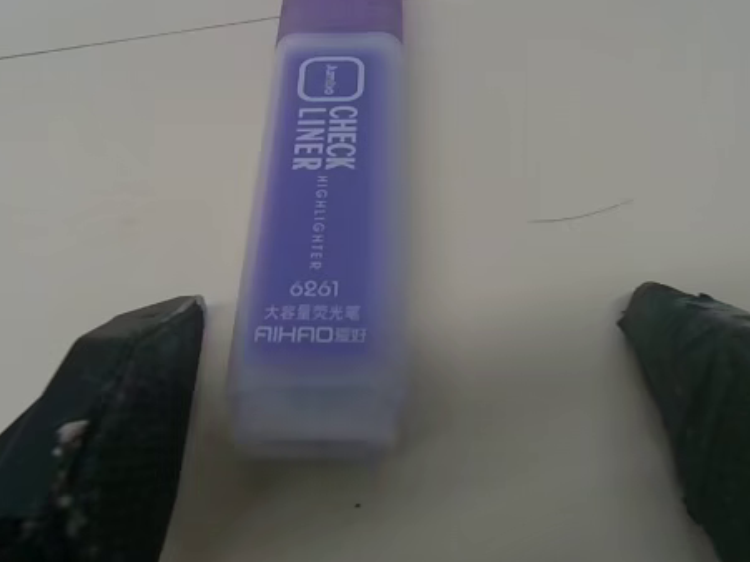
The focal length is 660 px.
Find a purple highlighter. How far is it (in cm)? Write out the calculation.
Pixel: (323, 183)
Opposite edges: (256, 191), (406, 191)
Size in pixels = 406 - 256 = 150 px
Physical size ~ 2.3 cm
Depth = focal length * physical size / size in pixels = 660 * 2.3 / 150 = 10.1 cm
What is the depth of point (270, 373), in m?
0.082
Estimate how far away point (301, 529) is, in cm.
8.7
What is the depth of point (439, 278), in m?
0.109
